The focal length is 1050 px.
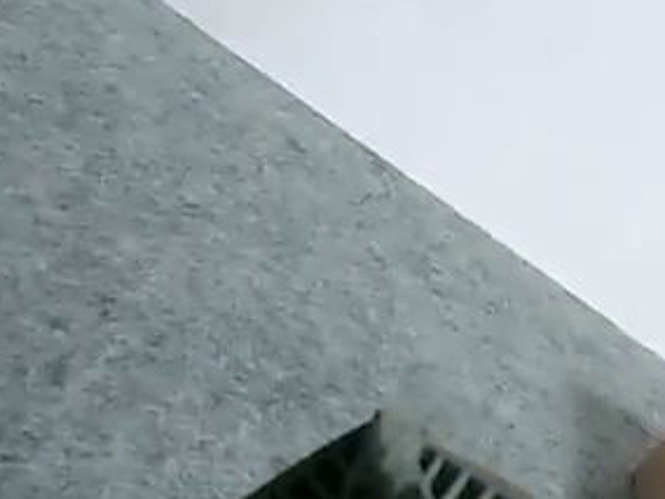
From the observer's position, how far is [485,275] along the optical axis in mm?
446

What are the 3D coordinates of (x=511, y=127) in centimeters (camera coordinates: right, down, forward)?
(7.7, -5.3, 45.2)

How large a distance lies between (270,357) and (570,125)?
0.622 feet

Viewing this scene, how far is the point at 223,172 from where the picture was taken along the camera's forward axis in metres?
0.389

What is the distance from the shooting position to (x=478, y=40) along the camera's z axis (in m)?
0.437

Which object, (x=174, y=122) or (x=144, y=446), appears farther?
(x=174, y=122)

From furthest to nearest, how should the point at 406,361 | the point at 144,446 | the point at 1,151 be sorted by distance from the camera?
1. the point at 406,361
2. the point at 1,151
3. the point at 144,446

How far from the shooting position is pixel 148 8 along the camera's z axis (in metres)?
0.446

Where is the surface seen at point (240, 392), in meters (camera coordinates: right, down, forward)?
(-0.027, 0.041, 0.308)

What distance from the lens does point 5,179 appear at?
12.66 inches

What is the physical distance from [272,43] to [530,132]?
4.55 inches

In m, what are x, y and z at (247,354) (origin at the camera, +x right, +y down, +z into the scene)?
(-0.026, 0.032, 0.322)

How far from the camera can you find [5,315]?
283 mm

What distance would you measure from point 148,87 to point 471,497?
0.312 m

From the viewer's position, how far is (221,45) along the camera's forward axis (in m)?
0.459

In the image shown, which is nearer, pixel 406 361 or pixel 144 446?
pixel 144 446

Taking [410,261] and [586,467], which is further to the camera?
[410,261]

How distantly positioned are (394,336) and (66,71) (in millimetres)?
145

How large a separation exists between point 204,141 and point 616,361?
203 millimetres

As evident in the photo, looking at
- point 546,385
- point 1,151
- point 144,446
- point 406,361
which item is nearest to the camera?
point 144,446

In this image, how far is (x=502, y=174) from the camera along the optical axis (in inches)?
18.24

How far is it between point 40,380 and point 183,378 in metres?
0.042

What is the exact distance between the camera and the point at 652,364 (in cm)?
47.6
